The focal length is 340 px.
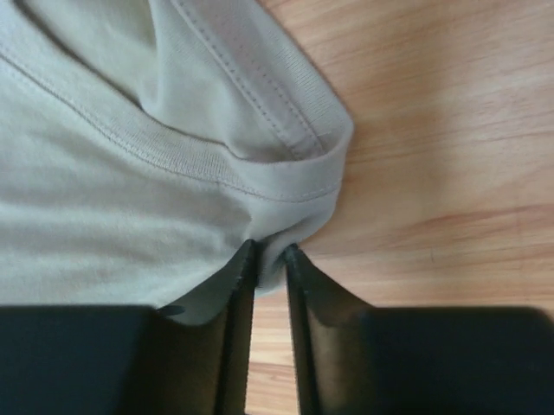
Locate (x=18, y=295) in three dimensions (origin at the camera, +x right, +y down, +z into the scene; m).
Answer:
(-0.160, 0.056, 0.208)

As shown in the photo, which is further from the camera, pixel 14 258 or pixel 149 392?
pixel 14 258

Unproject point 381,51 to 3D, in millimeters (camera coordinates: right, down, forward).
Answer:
(32, -46, 99)

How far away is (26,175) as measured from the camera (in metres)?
0.157

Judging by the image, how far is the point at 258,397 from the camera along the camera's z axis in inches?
9.38

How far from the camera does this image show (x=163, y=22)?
4.14 inches

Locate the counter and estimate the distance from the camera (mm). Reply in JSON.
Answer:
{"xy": [433, 130], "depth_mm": 106}

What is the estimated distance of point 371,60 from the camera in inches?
4.00

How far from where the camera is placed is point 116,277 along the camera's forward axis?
6.96 inches

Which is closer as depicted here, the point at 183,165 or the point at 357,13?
the point at 357,13

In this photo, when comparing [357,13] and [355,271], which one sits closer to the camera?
[357,13]

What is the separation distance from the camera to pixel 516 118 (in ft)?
0.315

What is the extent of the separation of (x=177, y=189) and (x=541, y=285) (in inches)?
5.62

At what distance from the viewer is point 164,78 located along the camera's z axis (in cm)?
11.4

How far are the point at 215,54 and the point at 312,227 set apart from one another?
0.073 metres

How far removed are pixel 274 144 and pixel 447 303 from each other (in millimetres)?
97

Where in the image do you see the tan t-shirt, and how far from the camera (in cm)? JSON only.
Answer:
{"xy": [112, 200], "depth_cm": 15.1}

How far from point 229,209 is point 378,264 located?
66 millimetres

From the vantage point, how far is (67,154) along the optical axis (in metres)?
0.145
